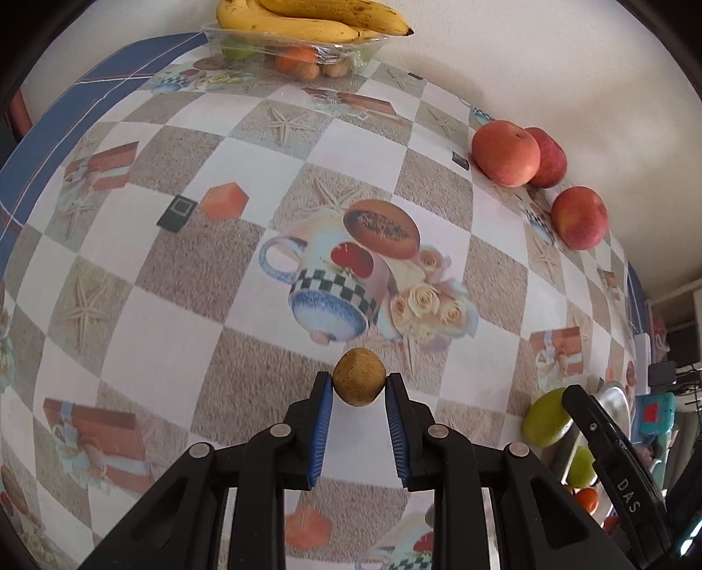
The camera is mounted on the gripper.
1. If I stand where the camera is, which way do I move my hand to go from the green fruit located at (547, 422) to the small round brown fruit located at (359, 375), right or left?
left
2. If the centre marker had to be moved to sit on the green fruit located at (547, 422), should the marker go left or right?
right
